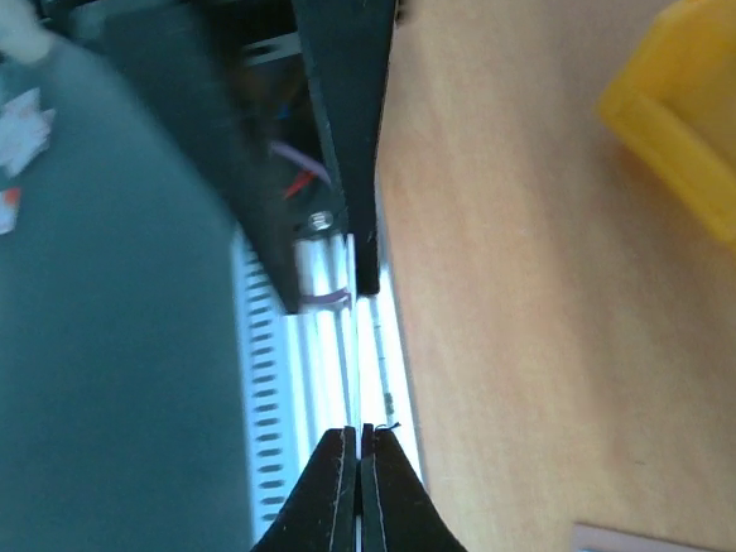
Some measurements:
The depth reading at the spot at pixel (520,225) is 0.353 meters.
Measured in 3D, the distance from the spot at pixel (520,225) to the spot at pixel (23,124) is 0.572 meters.
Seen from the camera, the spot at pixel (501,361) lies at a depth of 0.333 meters.
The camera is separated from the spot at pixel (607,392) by 0.306 meters.
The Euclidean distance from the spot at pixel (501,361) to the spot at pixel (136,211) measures 0.368 meters.
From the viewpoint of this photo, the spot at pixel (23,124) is 0.566 meters away.
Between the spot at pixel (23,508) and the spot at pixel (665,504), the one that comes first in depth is the spot at pixel (665,504).
